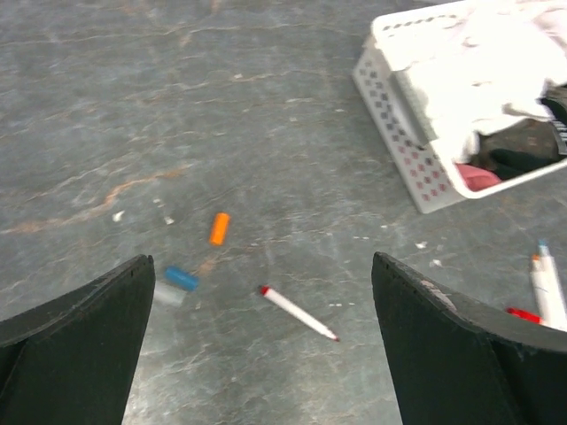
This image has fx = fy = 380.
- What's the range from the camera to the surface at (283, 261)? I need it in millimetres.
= 379
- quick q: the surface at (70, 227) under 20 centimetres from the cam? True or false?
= false
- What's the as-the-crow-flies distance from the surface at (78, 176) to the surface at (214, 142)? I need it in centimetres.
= 13.7
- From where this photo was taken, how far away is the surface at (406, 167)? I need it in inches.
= 16.9
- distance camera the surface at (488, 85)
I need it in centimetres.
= 38.6
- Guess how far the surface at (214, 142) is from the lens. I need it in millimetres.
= 400
